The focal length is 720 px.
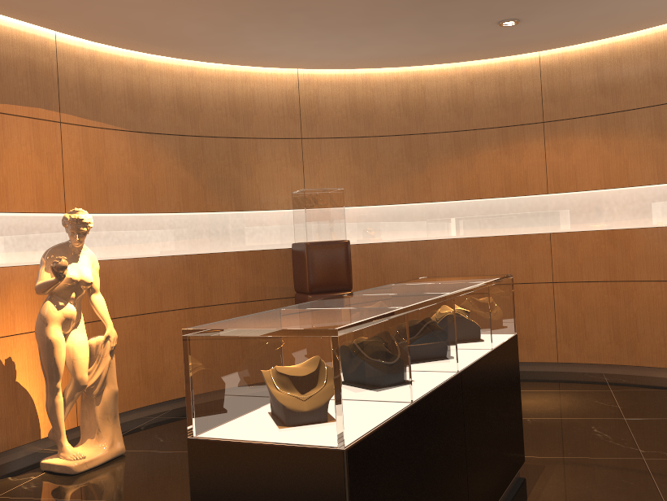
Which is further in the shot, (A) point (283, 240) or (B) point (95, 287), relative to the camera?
(A) point (283, 240)

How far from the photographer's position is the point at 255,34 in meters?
6.20

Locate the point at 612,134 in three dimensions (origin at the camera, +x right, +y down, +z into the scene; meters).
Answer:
(2.76, -1.14, 7.01)

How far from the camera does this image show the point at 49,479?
4.97 meters

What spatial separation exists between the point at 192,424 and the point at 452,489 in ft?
4.19

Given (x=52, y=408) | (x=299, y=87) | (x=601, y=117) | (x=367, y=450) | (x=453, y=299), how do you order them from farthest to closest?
(x=299, y=87)
(x=601, y=117)
(x=52, y=408)
(x=453, y=299)
(x=367, y=450)

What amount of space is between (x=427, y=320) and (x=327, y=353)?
2.77 ft

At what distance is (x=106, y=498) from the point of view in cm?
450

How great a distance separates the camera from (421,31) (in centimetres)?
635

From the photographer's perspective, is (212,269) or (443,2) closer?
(443,2)

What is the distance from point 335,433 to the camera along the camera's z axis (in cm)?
226

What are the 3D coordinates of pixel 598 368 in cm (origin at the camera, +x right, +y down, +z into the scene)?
(269, 119, 727)

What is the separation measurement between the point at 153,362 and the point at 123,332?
1.43 feet

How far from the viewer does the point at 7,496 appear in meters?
4.67

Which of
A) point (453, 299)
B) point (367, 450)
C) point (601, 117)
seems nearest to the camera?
point (367, 450)

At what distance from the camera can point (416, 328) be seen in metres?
2.87

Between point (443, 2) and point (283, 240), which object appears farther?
point (283, 240)

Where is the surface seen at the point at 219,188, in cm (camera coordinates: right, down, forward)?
(-113, -62, 721)

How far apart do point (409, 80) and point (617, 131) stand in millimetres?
2224

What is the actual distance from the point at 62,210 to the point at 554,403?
442cm

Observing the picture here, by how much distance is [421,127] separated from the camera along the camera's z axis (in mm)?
7755

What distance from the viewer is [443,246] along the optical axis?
775 cm

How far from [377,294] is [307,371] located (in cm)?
125
